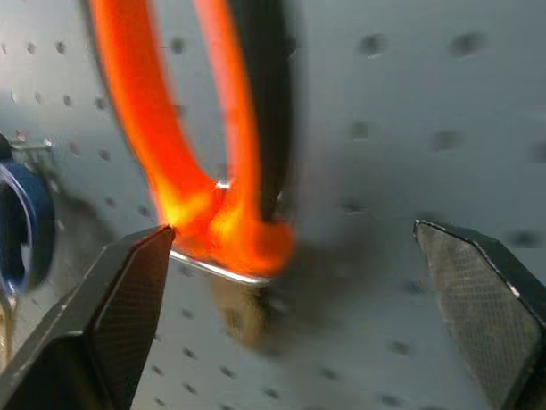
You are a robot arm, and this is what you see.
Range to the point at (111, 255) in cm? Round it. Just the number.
7
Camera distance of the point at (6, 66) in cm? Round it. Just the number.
20
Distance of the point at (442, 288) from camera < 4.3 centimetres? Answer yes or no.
No.
